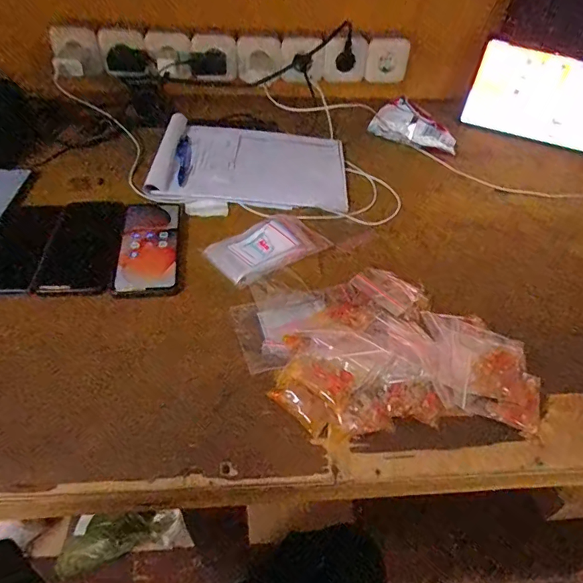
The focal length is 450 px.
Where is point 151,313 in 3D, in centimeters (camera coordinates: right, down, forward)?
(-16.5, 2.6, 53.0)

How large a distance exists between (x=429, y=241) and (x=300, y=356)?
1.012ft

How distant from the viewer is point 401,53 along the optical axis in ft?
2.912

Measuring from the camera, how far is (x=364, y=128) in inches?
33.71

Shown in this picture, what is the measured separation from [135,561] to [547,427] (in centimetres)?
77.8

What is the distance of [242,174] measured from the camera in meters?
0.734

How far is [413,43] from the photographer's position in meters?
0.884

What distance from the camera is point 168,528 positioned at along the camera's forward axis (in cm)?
86.4

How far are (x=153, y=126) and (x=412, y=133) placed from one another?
491 mm

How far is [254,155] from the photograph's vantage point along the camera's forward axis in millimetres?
761

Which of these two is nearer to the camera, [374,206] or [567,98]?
[374,206]

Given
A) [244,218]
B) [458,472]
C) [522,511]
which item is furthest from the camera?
[522,511]

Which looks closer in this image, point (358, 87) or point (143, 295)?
point (143, 295)

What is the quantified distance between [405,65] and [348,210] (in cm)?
42.0

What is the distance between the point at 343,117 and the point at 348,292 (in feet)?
1.473

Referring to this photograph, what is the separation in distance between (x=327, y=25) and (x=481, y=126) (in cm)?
36.1

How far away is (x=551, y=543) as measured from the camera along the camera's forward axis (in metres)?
0.947

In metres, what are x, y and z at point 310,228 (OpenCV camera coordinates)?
(0.027, -0.090, 0.636)

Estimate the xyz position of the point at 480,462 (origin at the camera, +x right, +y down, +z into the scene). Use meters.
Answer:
(0.180, 0.162, 0.428)

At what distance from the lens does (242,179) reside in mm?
729

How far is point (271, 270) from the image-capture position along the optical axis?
56.6 cm

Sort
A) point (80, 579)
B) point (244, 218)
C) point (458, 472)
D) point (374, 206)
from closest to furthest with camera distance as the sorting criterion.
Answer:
point (458, 472), point (244, 218), point (374, 206), point (80, 579)

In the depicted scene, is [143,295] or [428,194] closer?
[143,295]
